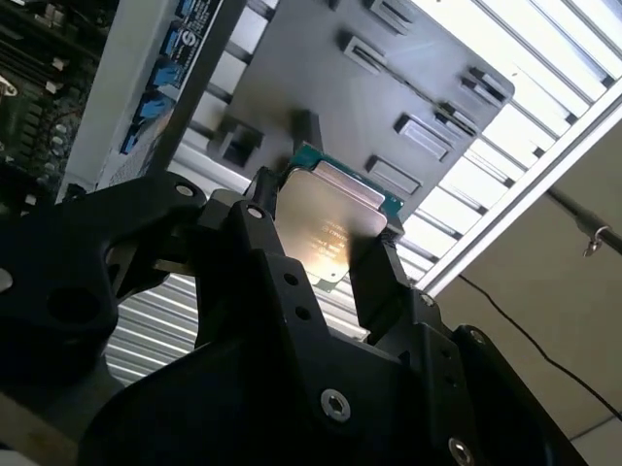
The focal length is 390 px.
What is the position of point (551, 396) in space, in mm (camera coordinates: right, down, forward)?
(1332, 909, 2101)

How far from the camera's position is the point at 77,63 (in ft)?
1.009

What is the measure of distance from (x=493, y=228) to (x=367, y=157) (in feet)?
0.586

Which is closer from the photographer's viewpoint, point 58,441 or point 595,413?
point 58,441

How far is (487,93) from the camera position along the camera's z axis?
0.327 metres

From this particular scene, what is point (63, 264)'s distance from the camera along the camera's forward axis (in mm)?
67

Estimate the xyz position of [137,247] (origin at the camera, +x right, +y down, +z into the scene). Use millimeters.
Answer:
(-39, 3, 87)

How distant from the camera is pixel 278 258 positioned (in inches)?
3.53

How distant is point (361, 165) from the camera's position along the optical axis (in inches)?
15.09

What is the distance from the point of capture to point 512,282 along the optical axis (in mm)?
1570

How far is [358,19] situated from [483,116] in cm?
14.7

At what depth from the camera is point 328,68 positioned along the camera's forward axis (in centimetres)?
33.4

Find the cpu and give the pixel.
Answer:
(326, 228)

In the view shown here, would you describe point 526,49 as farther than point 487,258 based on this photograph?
No

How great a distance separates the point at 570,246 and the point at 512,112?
1.386m

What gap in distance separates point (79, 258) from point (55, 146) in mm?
342

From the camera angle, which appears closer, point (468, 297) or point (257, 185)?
point (257, 185)

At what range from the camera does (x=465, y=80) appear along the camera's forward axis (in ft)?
1.120
